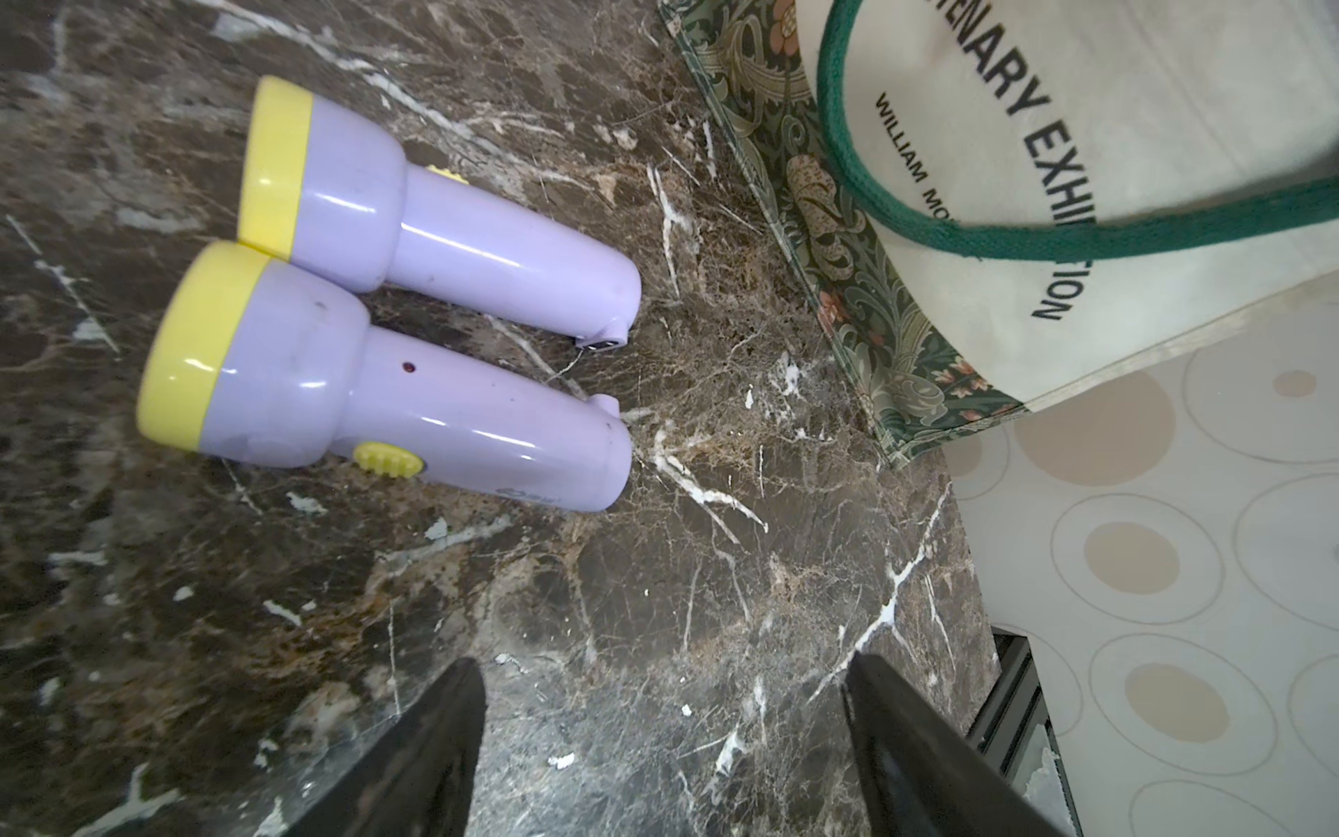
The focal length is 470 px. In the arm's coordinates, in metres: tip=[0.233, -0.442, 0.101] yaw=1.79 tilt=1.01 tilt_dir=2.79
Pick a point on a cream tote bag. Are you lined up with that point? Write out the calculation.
Cream tote bag: at (1160, 144)
Where the gripper would land if it went straight down: (496, 646)
Gap right in the picture ≈ 0.144 m
Gap up in the picture ≈ 0.153 m
Picture right, in the arm's axes = (cos(yaw), sin(yaw)) = (cos(1.79), sin(1.79)) = (-0.217, 0.976)
Picture up, in the arm's axes = (-sin(yaw), cos(yaw)) = (-0.976, -0.217)
Move = gap right × picture right + gap up × picture up = 0.144 × (-0.217, 0.976) + 0.153 × (-0.976, -0.217) = (-0.181, 0.107) m
Target = tip + move = (0.233, -0.442) + (-0.181, 0.107) = (0.052, -0.335) m
Distance to move = √((-0.181)² + 0.107²) = 0.210 m
Lined up (within 0.02 m)? 0.210 ≥ 0.02, so no
